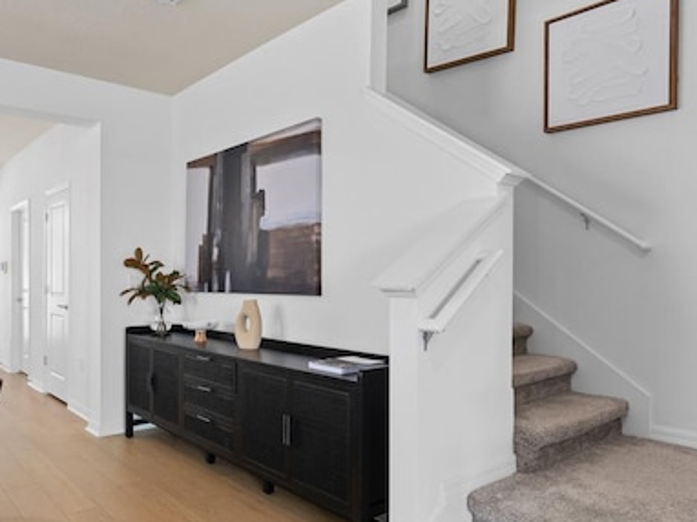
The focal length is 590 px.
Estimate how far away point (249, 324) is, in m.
3.63
